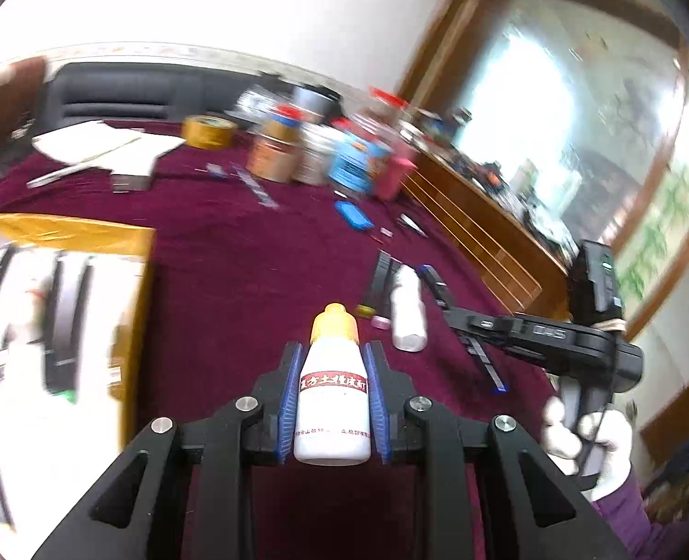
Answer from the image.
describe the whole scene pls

A gripper is holding a white, yellow-capped bottle above a maroon cloth-covered table, with an open yellow-edged box on the left and jars, markers and a roll of tape further back. On the right, a white-gloved hand holds the grip of another black gripper-like device. Behind the table there's a black padded seat back, a wooden cabinet with clutter on top, and a large wood-framed mirror or glass panel with a bright reflection or light in it.

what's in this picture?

A black gripper with blue finger pads holds a small white bottle with a yellow cap over a table covered in dark maroon cloth, with assorted jars, pens and a tape roll behind it.

Check whether the distance from the camera to the maroon counter located at (x=236, y=269) is below 6 in. Yes or no?

no

